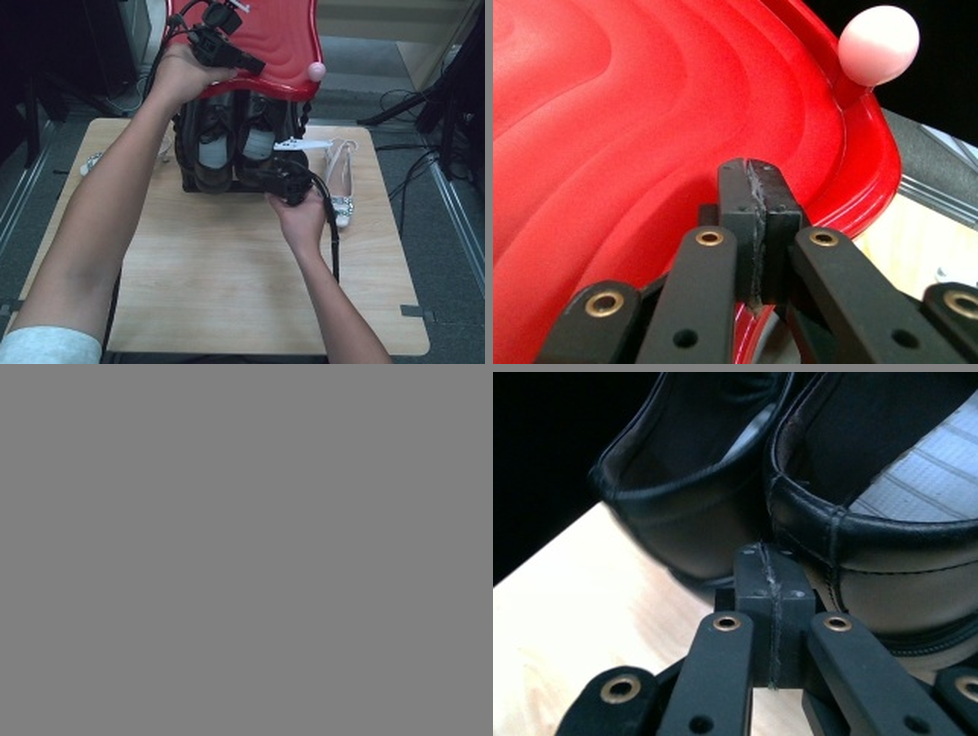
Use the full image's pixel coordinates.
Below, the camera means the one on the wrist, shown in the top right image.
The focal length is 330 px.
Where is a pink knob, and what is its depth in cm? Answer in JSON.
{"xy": [878, 44], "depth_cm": 13.3}
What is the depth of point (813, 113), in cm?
15.9
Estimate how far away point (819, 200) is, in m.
0.132
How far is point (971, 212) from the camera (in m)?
1.191
